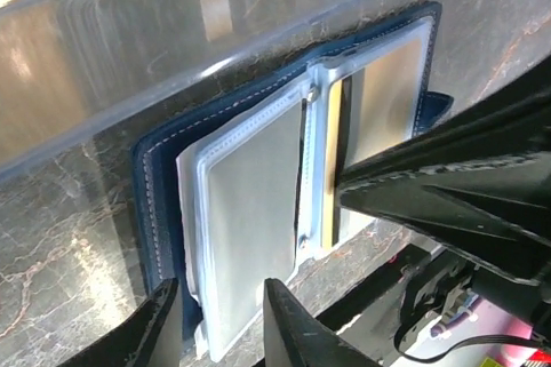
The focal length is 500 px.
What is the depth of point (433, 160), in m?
0.17
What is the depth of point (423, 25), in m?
0.20
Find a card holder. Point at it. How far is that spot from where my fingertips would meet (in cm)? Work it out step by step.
Where the fingertips would meet: pixel (221, 289), depth ~ 14.9 cm
Card holder: pixel (258, 126), depth ~ 15.7 cm
Forward = object depth - fingertip depth = 15.7 - 14.9 = 0.8 cm
Right of the fingertips ~ 1.2 cm
Down from the fingertips ~ -5.1 cm
Straight-line distance = sqrt(forward**2 + right**2 + down**2) = sqrt(0.8**2 + 1.2**2 + (-5.1)**2) = 5.3 cm
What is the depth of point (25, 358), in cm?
16.0
